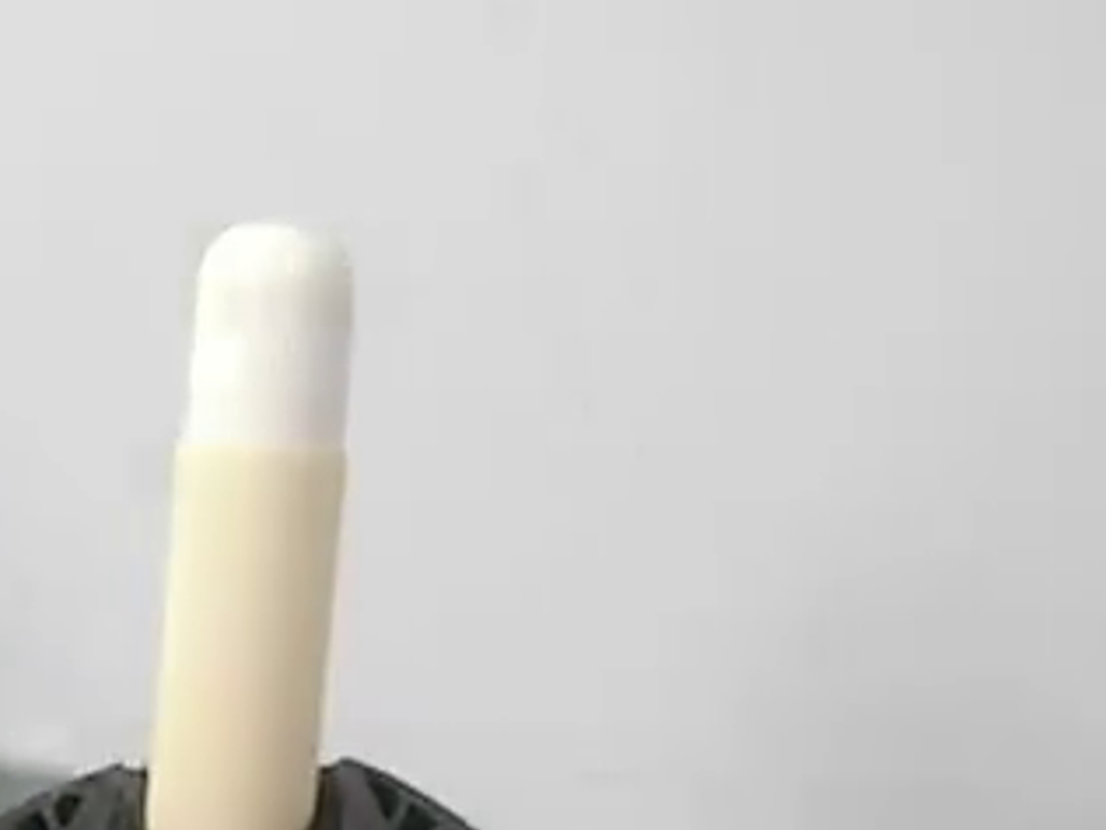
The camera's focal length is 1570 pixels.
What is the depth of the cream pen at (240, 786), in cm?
12.1
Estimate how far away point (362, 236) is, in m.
0.485
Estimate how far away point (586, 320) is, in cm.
46.5
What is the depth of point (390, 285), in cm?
48.8
